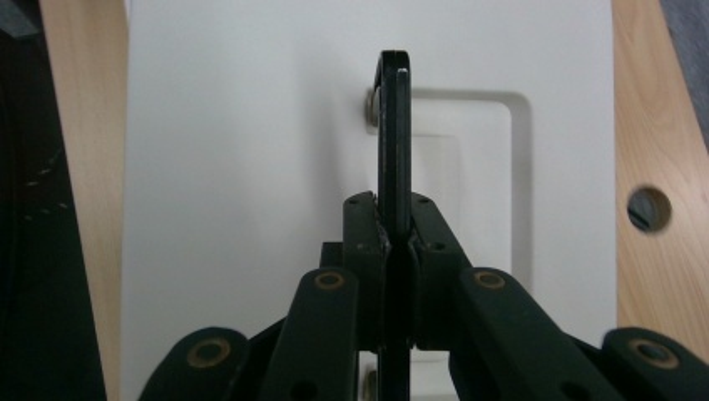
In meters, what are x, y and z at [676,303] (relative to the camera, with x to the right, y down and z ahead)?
(0.306, 0.098, 0.343)

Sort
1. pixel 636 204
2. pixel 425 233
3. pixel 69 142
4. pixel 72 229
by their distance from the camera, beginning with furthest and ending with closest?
pixel 636 204
pixel 72 229
pixel 69 142
pixel 425 233

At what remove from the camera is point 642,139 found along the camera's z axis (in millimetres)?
359

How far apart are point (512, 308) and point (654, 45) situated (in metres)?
0.455

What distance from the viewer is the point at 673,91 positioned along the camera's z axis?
36.9 cm

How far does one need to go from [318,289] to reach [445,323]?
3.0 centimetres

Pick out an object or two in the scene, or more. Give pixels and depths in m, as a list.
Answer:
- thin black handle (393, 141): 0.087 m

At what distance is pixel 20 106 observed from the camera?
33.3 cm

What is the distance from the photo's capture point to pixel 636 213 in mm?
350

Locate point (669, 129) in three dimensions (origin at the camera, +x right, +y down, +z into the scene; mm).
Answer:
(318, -71, 363)

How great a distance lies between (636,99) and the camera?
14.30 inches

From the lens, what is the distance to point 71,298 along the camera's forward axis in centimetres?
31.8

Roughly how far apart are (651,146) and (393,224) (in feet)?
1.310

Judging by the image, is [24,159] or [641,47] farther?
[641,47]

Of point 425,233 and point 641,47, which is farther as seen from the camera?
point 641,47

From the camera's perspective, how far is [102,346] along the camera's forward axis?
289 mm

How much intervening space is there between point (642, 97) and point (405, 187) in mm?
407

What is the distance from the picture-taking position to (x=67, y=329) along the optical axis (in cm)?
31.5
